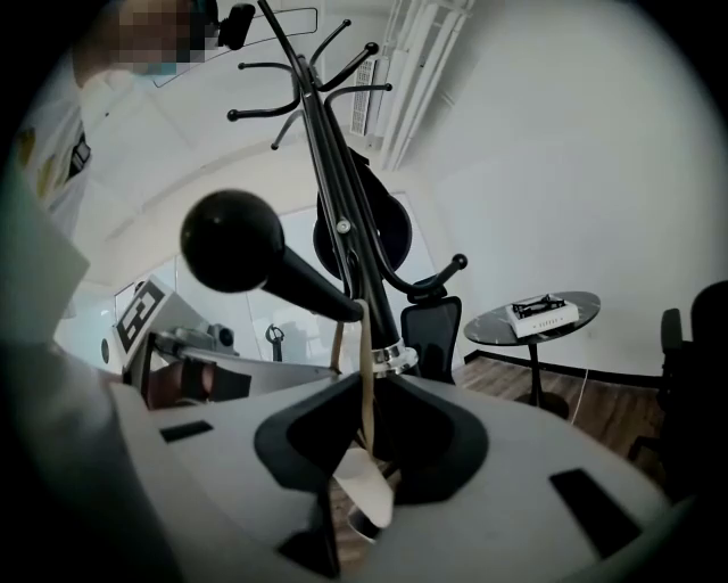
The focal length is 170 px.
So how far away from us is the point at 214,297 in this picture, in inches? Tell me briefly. The range from the camera to the point at 214,297 is 64.1 in.
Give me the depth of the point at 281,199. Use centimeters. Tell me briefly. Along the camera's viewing axis, the point at 281,199 is 187.0 cm out.
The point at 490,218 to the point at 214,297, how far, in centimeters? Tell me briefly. The distance of the point at 490,218 from the point at 214,297 is about 305.3 cm.
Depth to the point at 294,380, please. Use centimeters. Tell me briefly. Relative to the camera, the point at 294,380 sits at a depth of 8.5 cm.
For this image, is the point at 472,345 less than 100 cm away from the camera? nope
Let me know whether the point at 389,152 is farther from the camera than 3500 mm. nope
